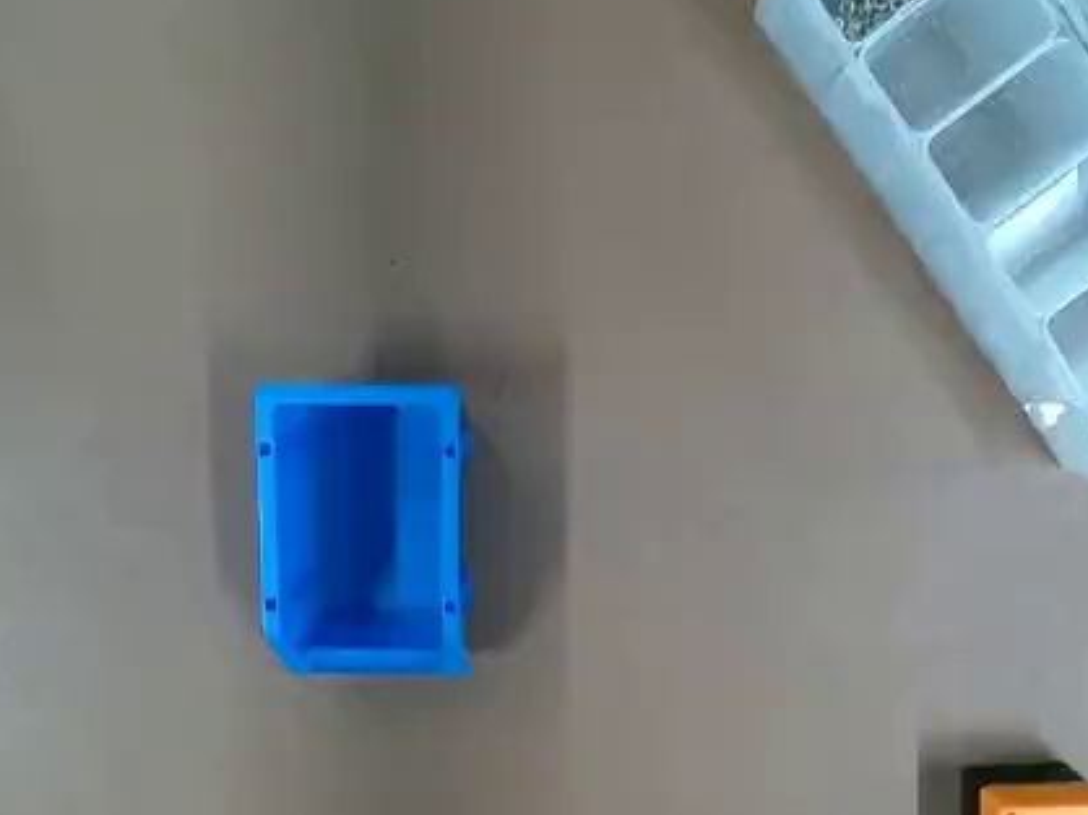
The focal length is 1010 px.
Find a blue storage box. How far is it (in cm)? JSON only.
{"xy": [357, 462], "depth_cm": 63.3}
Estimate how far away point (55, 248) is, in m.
0.619
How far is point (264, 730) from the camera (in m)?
0.662
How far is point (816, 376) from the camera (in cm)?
62.0
